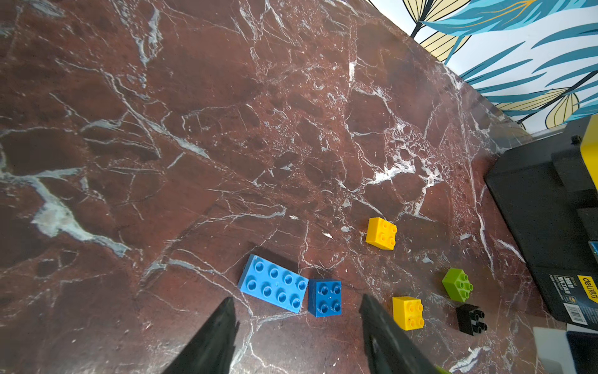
- the dark-blue brick at (324, 297) offset from the fingertips along pointing direction (meters): 0.085
- the long light-blue brick at (273, 287) separation from fingertips (meters): 0.116
- sideways move to the dark-blue brick at (324, 297) (meters; use signs: + is right): +0.028
